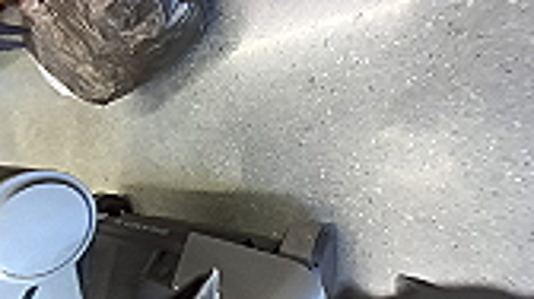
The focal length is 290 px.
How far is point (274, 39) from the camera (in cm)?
53.6
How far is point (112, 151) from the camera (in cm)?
81.2
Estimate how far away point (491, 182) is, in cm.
41.1
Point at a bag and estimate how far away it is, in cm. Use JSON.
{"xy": [116, 46], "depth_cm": 52.4}
